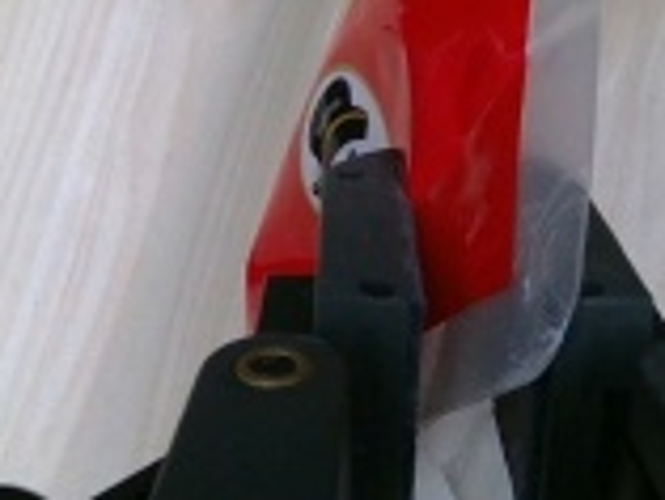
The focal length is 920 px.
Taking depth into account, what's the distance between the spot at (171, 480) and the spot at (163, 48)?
About 32.4cm apart.
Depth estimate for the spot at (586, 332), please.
Maybe 8.4cm.
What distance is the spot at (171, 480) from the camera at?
Looks like 6.5cm.
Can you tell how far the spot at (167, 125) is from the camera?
Close to 36.4cm.
